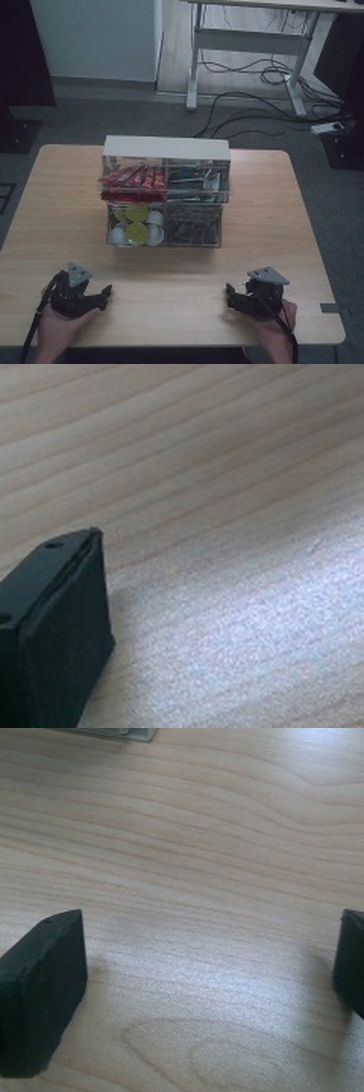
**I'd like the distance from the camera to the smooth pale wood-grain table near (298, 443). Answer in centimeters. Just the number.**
12.7

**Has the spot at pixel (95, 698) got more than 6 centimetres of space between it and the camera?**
yep

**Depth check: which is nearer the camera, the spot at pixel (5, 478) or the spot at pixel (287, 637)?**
spot at pixel (287, 637)

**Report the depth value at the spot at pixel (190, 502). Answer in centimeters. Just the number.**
12.1

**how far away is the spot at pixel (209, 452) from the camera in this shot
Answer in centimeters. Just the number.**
12.7

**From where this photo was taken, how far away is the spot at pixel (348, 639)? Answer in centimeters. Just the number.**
10.1

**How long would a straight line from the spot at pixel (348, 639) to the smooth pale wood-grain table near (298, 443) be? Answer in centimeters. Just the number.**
5.2

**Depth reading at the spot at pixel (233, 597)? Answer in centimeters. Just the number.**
10.8

